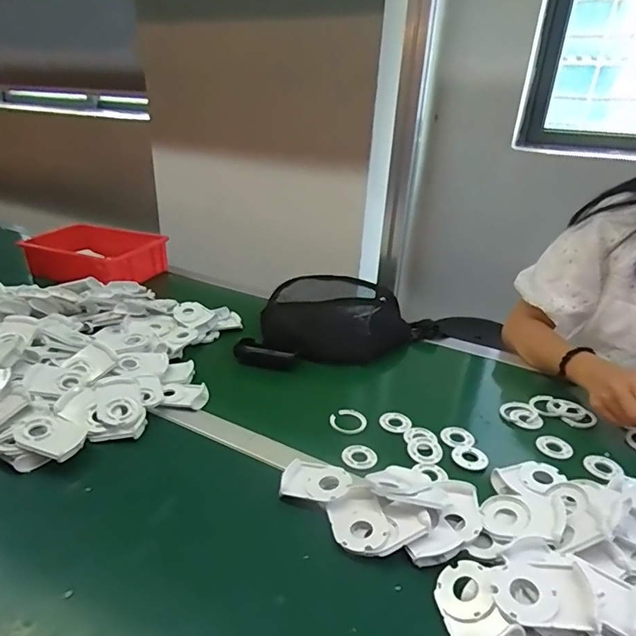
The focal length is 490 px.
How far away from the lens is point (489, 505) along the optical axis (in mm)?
551

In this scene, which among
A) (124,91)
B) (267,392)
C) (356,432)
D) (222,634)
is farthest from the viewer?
(124,91)

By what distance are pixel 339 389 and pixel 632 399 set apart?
0.421m

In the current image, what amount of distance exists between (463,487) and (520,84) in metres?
1.262

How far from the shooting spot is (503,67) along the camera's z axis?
1404mm

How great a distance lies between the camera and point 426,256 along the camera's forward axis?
190.0 centimetres

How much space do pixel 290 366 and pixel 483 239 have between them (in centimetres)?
117.4

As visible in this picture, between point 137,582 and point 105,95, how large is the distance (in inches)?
103.50

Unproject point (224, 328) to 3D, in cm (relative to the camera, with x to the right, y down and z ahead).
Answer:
(-18.5, 2.3, 96.5)

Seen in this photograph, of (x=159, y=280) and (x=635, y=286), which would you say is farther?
(x=159, y=280)

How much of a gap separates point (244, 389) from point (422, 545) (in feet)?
1.369

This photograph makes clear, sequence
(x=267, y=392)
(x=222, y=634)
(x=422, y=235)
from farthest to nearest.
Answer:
(x=422, y=235)
(x=267, y=392)
(x=222, y=634)

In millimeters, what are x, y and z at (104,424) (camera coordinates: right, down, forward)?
(-289, 144, 646)

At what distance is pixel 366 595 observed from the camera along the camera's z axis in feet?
1.503

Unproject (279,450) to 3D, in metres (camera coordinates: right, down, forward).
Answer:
(-0.052, 0.177, 0.639)

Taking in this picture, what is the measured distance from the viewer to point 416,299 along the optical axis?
6.484ft

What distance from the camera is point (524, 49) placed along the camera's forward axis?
1.361 metres

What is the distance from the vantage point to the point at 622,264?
84.1 centimetres

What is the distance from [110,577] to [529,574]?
39.3 cm

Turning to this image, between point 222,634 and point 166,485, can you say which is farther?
point 166,485

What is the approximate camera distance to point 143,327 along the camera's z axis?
0.914 meters

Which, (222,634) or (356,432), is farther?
(356,432)

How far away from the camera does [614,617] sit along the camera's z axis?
0.413 m
